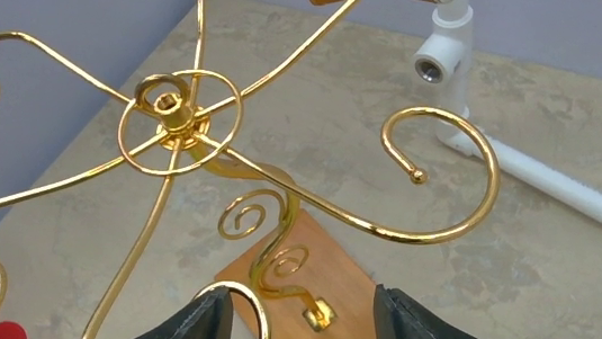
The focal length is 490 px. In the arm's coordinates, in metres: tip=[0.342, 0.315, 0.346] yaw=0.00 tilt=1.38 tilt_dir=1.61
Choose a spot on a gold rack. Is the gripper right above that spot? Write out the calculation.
Gold rack: at (182, 135)
Where the gripper would land: below the picture
Gap right in the picture ≈ -0.053 m
Gap up in the picture ≈ 0.088 m
Picture right, in the arm's axes = (cos(yaw), sin(yaw)) = (cos(0.00), sin(0.00)) = (1.000, 0.000)
Picture up, in the arm's axes = (-sin(yaw), cos(yaw)) = (0.000, 1.000)
Move = gap right × picture right + gap up × picture up = -0.053 × (1.000, 0.000) + 0.088 × (0.000, 1.000) = (-0.053, 0.088) m
New position = tip + move = (0.342, 0.315) + (-0.053, 0.088) = (0.289, 0.403) m
Distance to move = √((-0.053)² + 0.088²) = 0.103 m
Lined up (within 0.02 m)? 0.103 ≥ 0.02, so no
